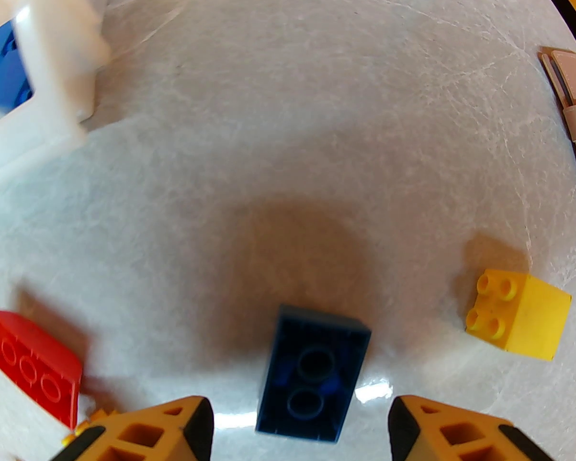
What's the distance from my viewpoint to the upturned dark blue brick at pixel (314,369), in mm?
About 101 millimetres.
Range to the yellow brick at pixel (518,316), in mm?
Depth: 95 millimetres.
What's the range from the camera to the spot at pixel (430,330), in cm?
Roughly 12.6 centimetres from the viewpoint.
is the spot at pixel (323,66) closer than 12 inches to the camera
yes
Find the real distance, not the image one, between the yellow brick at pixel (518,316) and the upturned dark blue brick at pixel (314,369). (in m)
About 0.081 metres.
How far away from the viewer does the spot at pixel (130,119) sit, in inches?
4.9 inches from the camera.
